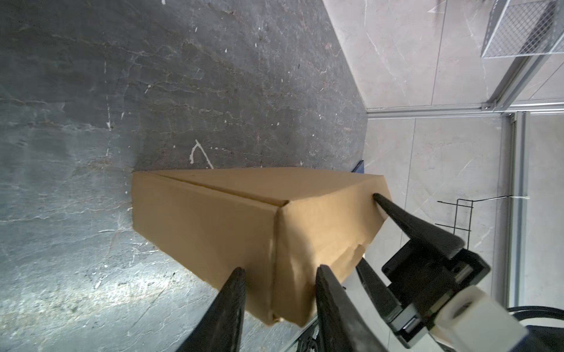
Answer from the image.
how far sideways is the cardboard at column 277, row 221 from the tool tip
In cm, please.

Left: 0.1 centimetres.

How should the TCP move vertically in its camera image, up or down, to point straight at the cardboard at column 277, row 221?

Up.

